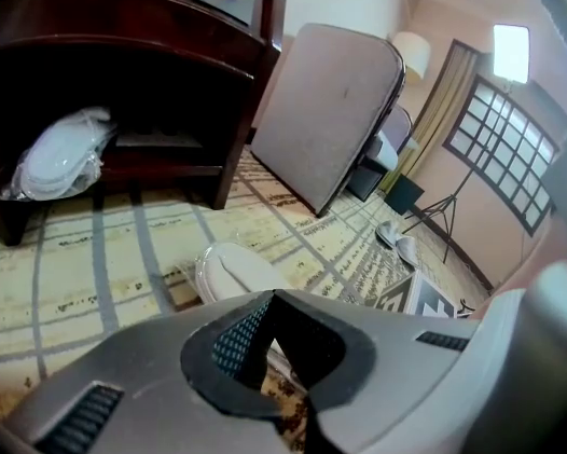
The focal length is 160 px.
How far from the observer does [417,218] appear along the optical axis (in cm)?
168.9

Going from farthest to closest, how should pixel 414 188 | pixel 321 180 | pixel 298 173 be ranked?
pixel 414 188
pixel 298 173
pixel 321 180

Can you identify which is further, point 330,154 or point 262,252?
point 330,154

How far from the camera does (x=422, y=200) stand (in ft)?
5.716

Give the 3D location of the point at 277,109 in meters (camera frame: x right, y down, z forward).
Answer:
(-0.021, -0.511, 0.603)

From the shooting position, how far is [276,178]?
70.5cm

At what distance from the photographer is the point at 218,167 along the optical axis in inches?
12.28

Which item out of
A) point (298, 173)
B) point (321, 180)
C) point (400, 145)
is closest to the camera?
point (321, 180)

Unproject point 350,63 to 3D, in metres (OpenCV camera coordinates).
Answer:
(0.231, -0.520, 0.356)

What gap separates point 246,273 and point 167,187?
1.055ft

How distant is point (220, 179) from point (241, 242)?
148 mm

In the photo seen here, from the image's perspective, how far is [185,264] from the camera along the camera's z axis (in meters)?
0.256

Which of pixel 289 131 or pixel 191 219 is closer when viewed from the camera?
pixel 191 219

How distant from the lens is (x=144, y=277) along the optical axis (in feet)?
0.668

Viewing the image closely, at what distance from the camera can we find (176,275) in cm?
23.5

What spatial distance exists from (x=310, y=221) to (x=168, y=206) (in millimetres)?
428

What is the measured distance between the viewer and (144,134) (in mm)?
269

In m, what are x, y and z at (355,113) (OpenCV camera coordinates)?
(0.226, -0.339, 0.408)

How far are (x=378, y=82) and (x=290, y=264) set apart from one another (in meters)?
0.567

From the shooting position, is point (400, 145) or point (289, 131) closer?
point (289, 131)

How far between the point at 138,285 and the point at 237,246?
0.556ft

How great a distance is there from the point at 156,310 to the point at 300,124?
0.673m

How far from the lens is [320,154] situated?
0.527 metres
